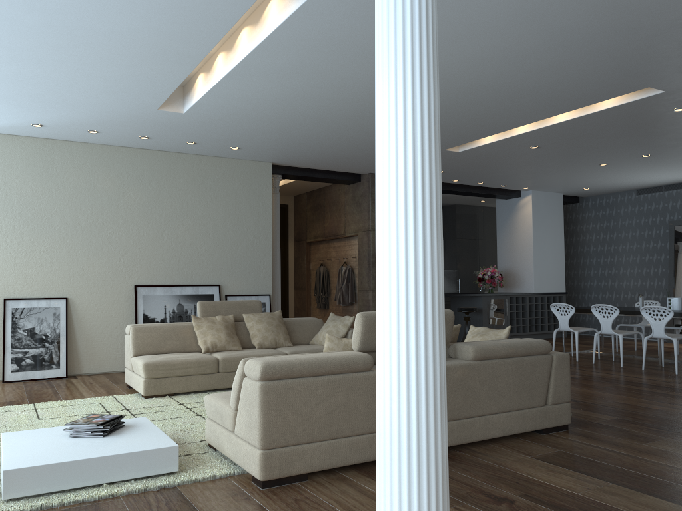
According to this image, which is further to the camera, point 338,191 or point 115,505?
point 338,191

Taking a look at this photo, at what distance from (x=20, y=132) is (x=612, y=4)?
6.55m

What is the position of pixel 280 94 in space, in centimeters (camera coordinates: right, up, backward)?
(-59, 158, -579)

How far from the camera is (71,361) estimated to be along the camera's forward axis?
24.5 feet

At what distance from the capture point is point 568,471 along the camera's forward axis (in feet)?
11.6

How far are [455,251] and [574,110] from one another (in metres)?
7.23

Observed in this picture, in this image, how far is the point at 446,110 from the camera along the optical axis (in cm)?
636

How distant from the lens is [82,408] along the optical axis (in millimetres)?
5375

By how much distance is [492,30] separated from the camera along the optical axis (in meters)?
4.38

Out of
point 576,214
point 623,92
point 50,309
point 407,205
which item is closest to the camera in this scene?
point 407,205

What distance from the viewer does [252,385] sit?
3335mm

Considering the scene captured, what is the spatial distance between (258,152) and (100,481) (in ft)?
18.9

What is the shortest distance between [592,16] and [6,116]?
5.90 meters

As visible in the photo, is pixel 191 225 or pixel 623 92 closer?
pixel 623 92

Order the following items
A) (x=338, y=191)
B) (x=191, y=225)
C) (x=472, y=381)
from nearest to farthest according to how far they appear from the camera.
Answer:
1. (x=472, y=381)
2. (x=191, y=225)
3. (x=338, y=191)

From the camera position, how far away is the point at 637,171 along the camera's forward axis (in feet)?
32.6

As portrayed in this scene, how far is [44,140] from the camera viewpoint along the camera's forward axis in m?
7.44

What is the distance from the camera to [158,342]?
21.0 ft

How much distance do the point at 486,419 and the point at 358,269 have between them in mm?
6184

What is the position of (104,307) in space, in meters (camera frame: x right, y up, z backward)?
(-3.09, -0.67, -7.70)

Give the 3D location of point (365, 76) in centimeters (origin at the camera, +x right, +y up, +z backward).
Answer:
(22, 161, -531)

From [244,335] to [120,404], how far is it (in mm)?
1724

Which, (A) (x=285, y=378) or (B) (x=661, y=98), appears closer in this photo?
(A) (x=285, y=378)
